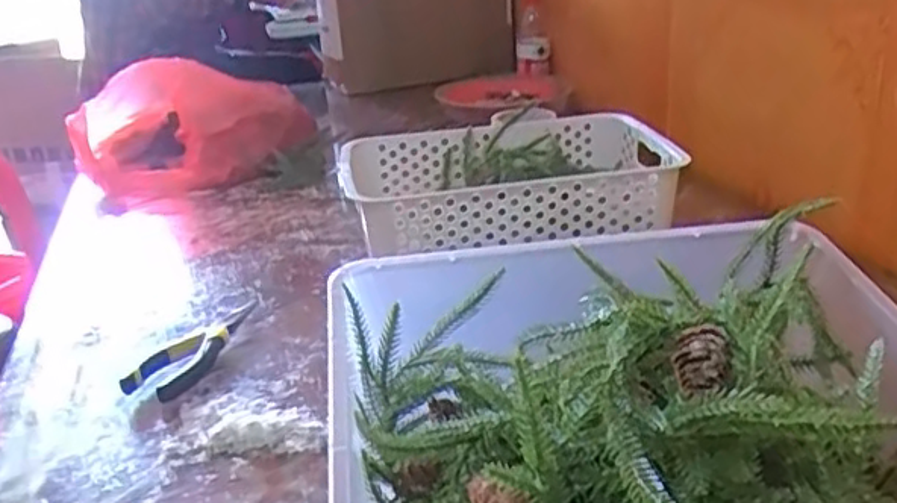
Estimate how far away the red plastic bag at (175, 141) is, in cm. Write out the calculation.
Edges: (75, 163), (305, 106)
Physical span parallel to the image plane ~ 34.3 cm
Span in pixels = sqrt((305 - 75)**2 + (163 - 106)**2) = 237 px
Focal length ~ 840 px
Depth = focal length * physical span / span in pixels = 840 * 34.3 / 237 = 121.6 cm
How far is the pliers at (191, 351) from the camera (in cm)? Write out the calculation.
Edges: (122, 391), (257, 301)
Physical span parallel to the image plane ~ 13.8 cm
Span in pixels = sqrt((257 - 122)**2 + (391 - 301)**2) = 162 px
Depth = focal length * physical span / span in pixels = 840 * 13.8 / 162 = 71.6 cm
